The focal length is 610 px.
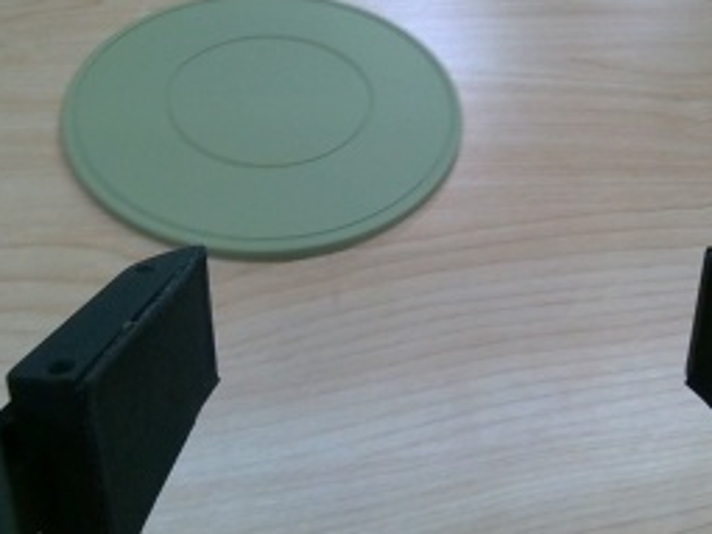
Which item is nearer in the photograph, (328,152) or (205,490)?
(205,490)

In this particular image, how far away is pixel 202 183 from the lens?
0.726ft

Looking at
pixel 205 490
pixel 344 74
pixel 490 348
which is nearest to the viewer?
pixel 205 490

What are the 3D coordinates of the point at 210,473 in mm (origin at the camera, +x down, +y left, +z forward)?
(56, 39, 168)

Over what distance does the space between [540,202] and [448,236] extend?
42mm

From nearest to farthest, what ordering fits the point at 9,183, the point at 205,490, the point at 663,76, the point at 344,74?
the point at 205,490 < the point at 9,183 < the point at 344,74 < the point at 663,76

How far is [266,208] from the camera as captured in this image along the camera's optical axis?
21.7 cm

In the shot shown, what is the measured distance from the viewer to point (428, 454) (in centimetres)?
17.3

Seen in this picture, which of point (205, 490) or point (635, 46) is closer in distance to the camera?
point (205, 490)

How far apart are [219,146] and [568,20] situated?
199mm

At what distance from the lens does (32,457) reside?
0.066m

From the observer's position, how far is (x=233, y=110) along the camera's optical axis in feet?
0.804

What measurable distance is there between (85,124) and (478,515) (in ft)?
0.642

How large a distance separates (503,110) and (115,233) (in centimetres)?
16.6

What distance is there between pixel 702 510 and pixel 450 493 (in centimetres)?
7.2

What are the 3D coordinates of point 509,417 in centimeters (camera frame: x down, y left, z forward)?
(4.5, -4.6, 18.0)

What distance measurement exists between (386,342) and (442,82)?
0.131 m

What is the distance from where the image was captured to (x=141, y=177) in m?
0.221

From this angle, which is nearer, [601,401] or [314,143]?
[601,401]

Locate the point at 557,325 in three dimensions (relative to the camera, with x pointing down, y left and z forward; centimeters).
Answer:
(2.0, -6.7, 19.9)

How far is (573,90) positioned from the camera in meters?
0.273

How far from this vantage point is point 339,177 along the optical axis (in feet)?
0.745

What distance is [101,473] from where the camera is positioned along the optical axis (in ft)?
0.219
